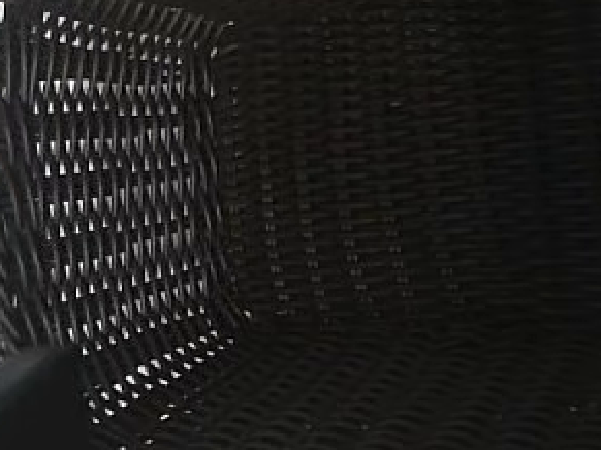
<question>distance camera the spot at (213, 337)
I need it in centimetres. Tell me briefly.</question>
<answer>Its depth is about 41.2 centimeters.</answer>
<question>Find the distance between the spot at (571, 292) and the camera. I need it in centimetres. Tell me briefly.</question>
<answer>The camera is 34.1 centimeters from the spot at (571, 292).</answer>
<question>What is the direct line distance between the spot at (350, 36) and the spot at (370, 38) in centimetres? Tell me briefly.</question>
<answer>Approximately 0.9 centimeters.</answer>
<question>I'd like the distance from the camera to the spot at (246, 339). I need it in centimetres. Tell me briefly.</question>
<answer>The spot at (246, 339) sits about 41.1 centimeters away.</answer>
